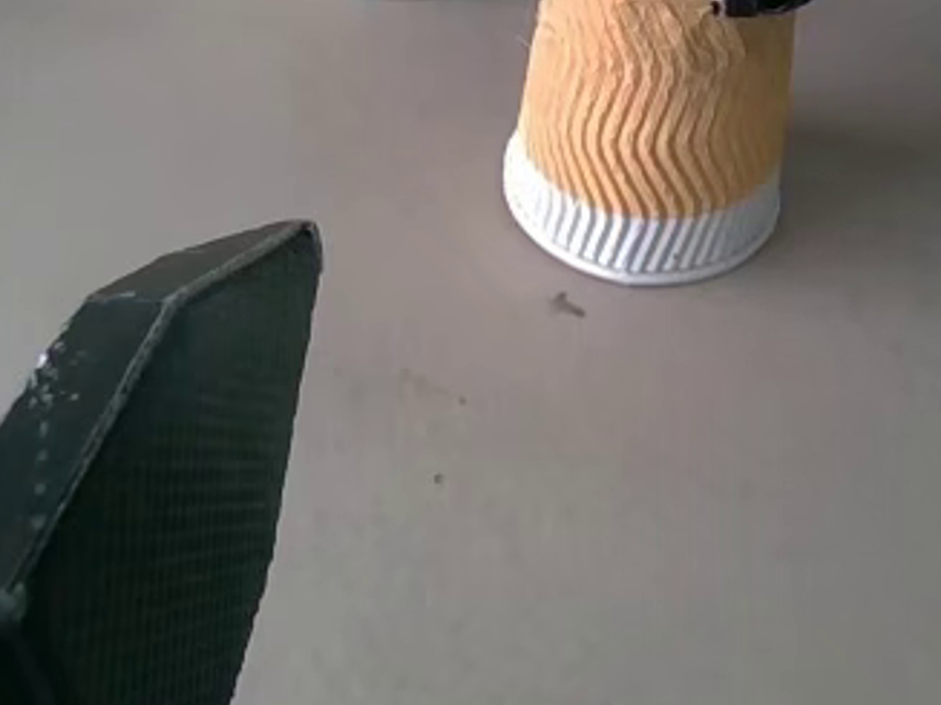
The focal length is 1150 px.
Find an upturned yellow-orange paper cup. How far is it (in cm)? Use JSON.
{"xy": [651, 93], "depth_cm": 24.6}
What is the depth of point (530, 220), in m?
0.275
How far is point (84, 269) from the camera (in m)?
0.258
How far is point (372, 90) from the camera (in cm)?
31.6
